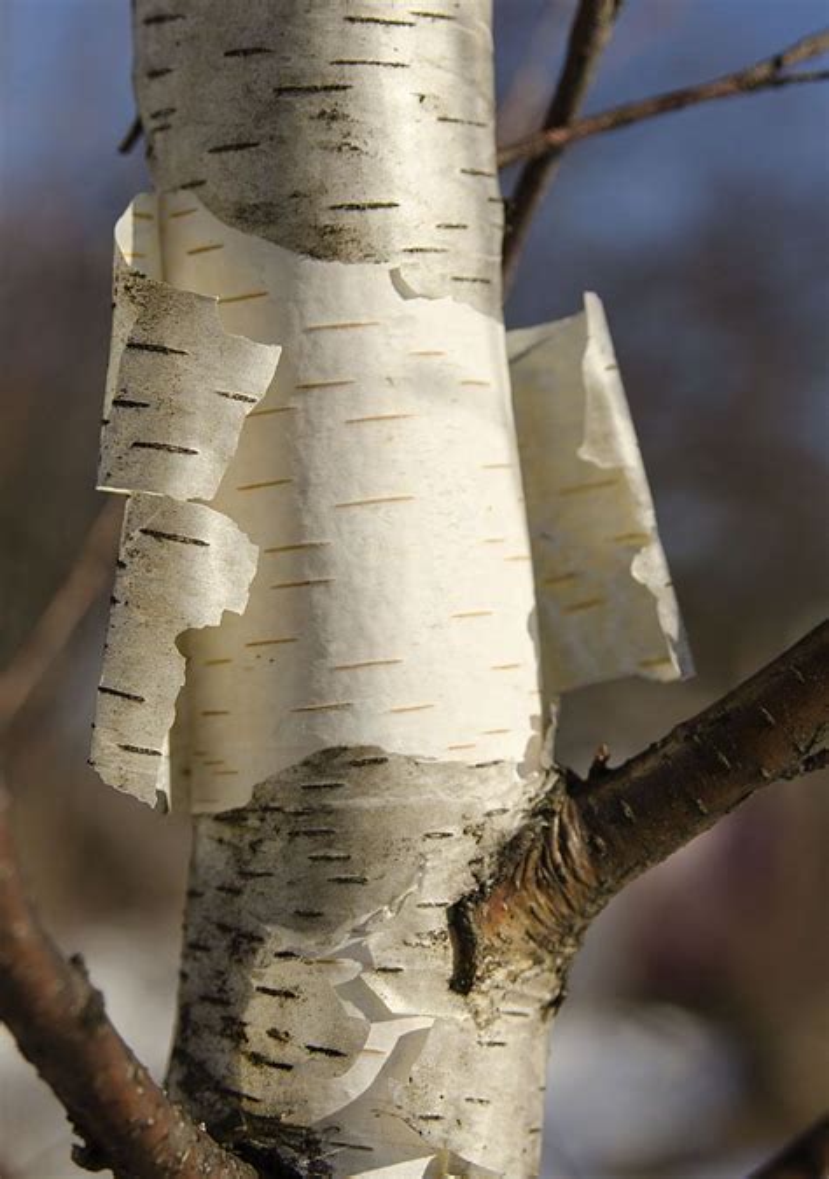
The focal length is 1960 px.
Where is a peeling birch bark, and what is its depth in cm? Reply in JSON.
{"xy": [163, 474], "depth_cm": 43.8}
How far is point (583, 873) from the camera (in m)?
0.436
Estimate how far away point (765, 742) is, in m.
0.412
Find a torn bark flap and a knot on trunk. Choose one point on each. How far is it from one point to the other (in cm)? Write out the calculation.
Torn bark flap: at (588, 511), depth ≈ 50.3 cm
Knot on trunk: at (529, 901), depth ≈ 43.8 cm
Difference in the image plane ≈ 9.2 cm
Depth difference = 50.3 − 43.8 = 6.5 cm
Total distance = √(difference in the image plane² + depth difference²) = √(9.2² + 6.5²) = 11.3 cm
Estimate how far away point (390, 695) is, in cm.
44.1
